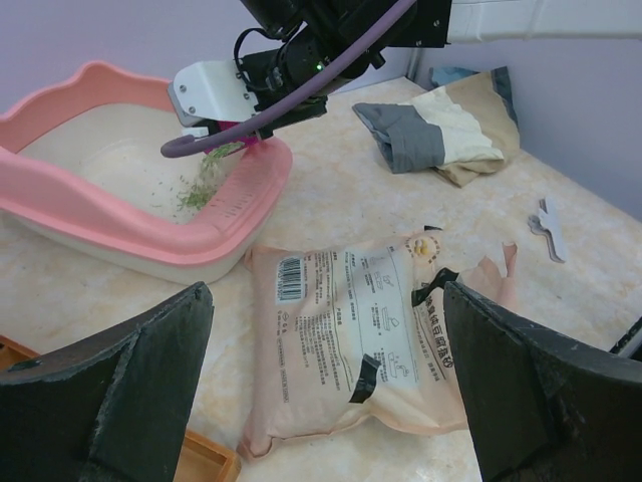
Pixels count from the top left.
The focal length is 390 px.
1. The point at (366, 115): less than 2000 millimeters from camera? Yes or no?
yes
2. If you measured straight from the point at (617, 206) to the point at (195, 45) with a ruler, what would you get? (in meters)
0.818 meters
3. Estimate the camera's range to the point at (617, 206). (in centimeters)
73.0 centimeters
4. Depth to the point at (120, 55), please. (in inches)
23.5 inches
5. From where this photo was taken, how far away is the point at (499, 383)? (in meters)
0.100 meters
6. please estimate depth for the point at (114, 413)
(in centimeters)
8.2 centimeters
